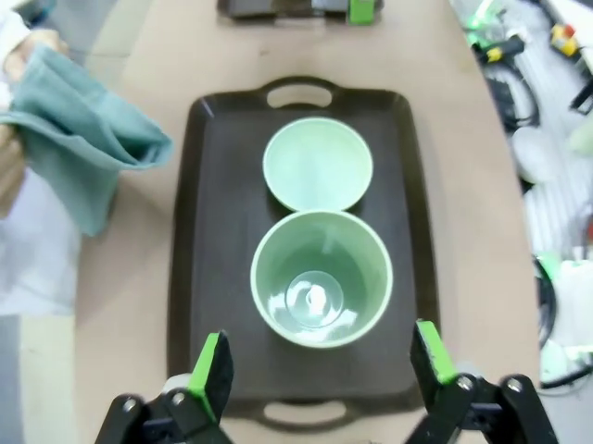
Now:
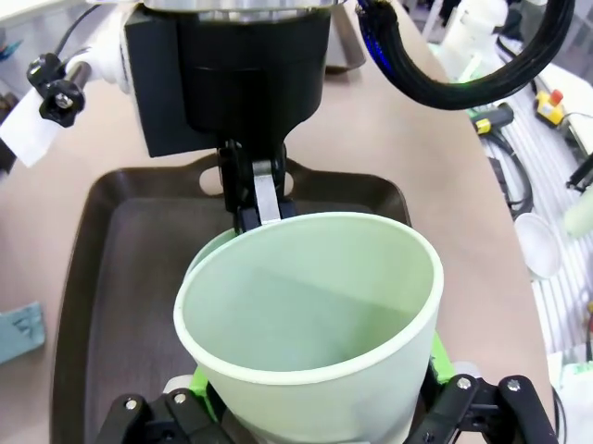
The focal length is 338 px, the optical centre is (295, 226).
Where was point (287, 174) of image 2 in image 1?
[327, 91]
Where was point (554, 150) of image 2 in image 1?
[566, 79]
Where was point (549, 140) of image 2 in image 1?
[561, 69]
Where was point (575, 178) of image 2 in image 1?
[576, 103]
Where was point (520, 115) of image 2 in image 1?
[533, 46]
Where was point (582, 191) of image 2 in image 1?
[585, 114]
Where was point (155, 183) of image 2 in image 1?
[234, 102]
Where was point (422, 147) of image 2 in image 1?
[428, 71]
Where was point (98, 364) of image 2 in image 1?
[202, 222]
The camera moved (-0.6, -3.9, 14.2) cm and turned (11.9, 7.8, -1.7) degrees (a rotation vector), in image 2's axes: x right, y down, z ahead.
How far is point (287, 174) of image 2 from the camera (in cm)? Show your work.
Match in image 1: (327, 91)
Lens distortion: too large to triangulate
Depth ~ 30.1 cm
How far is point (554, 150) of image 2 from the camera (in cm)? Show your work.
Match in image 1: (566, 79)
Lens distortion: too large to triangulate
Depth ~ 66.8 cm
